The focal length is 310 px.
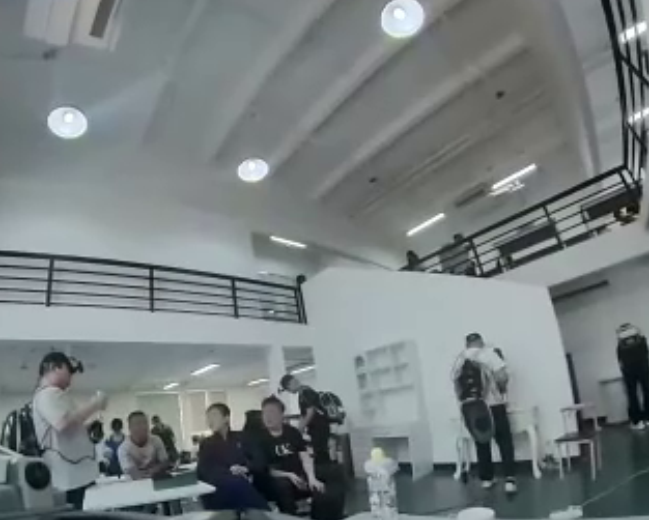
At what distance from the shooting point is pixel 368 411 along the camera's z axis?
15.053 ft

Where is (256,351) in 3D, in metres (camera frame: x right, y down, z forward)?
(-1.252, 1.674, 5.573)

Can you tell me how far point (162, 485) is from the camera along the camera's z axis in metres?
1.25

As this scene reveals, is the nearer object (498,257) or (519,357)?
(519,357)

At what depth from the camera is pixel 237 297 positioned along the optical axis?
542.8cm

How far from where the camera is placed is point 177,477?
1369mm

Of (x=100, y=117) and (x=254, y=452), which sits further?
(x=100, y=117)

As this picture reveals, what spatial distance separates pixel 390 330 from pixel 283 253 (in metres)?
3.74

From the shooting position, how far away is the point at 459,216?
9.01 meters

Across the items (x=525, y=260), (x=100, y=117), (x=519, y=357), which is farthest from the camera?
(x=525, y=260)

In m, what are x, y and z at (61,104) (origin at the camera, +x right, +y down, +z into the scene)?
(-3.601, -2.620, 3.644)

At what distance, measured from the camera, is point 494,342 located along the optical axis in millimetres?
3820

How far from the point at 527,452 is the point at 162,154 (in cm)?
733.6

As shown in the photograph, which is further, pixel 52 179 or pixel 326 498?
pixel 52 179

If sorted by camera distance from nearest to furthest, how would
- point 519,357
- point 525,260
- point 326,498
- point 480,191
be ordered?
point 326,498, point 519,357, point 525,260, point 480,191

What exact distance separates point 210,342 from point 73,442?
324.6cm

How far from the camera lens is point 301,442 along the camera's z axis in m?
2.54

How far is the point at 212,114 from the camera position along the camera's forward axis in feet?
17.42

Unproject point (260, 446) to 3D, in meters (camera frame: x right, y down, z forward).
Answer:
(-0.496, 1.552, 2.265)

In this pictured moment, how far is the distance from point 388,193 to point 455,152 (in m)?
1.87

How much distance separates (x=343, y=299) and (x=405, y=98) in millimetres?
4032

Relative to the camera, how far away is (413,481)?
3265 mm

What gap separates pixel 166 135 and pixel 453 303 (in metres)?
5.40
